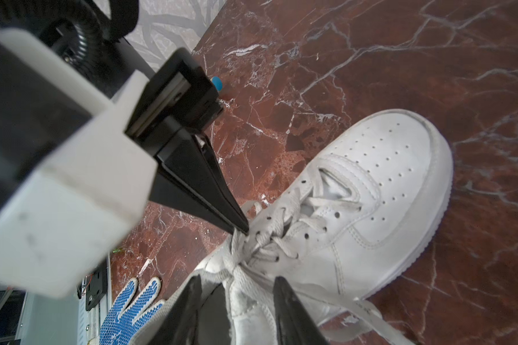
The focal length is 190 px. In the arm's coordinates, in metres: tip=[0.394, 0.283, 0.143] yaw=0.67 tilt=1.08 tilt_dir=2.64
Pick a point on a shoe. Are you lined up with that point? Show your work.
Shoe: pixel (350, 225)
Where the gripper would land if it went straight down: (232, 285)
Offset right in the picture ≈ 0.050 m
Offset up in the picture ≈ 0.032 m
Picture right, in the arm's axes = (cos(yaw), sin(yaw)) = (cos(0.67), sin(0.67)) = (0.784, 0.621)
Picture up, in the arm's axes = (-sin(yaw), cos(yaw)) = (-0.621, 0.784)
Move = offset right * picture right + offset up * picture up = 0.050 * (0.784, 0.621) + 0.032 * (-0.621, 0.784) = (0.019, 0.056) m
Target = tip + move = (0.394, 0.283) + (0.019, 0.056) = (0.413, 0.339) m
Distance to move = sqrt(0.019^2 + 0.056^2) = 0.059 m
Lined up (within 0.02 m)? 0.059 >= 0.02, so no
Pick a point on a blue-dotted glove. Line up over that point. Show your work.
Blue-dotted glove: pixel (123, 321)
Where the gripper would land if it went straight down: (232, 285)
Offset right in the picture ≈ -0.329 m
Offset up in the picture ≈ -0.053 m
Picture right, in the arm's axes = (cos(yaw), sin(yaw)) = (cos(0.67), sin(0.67)) = (0.784, 0.621)
Picture up, in the arm's axes = (-sin(yaw), cos(yaw)) = (-0.621, 0.784)
Move = offset right * picture right + offset up * picture up = -0.329 * (0.784, 0.621) + (-0.053) * (-0.621, 0.784) = (-0.225, -0.246) m
Target = tip + move = (0.394, 0.283) + (-0.225, -0.246) = (0.169, 0.037) m
Distance to move = sqrt((-0.225)^2 + (-0.246)^2) = 0.333 m
Lined up before the move (within 0.02 m)? 0.333 >= 0.02, so no
